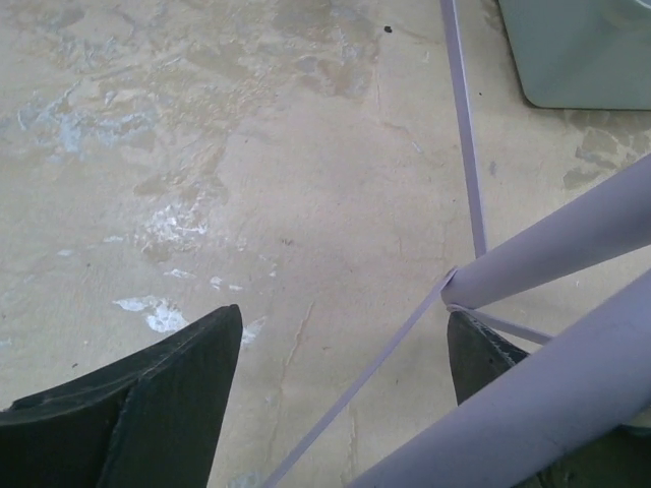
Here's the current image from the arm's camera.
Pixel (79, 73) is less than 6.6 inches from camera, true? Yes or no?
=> no
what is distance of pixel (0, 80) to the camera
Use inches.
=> Its depth is about 10.1 inches.
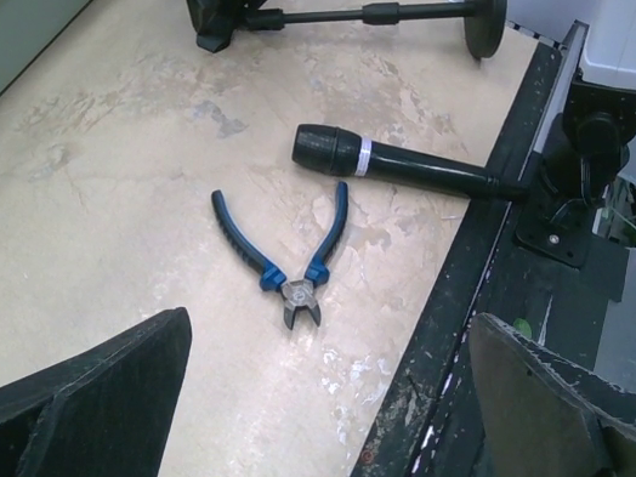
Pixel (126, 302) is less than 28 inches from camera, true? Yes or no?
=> yes
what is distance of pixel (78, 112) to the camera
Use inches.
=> Its depth is about 20.5 inches.
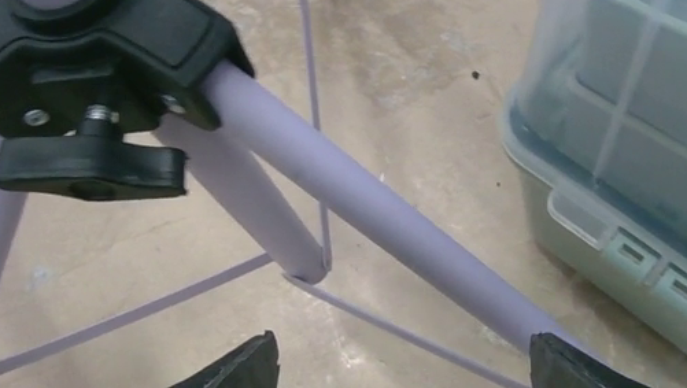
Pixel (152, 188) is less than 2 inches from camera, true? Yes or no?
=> no
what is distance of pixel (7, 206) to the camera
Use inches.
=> Its depth is about 6.5 inches.
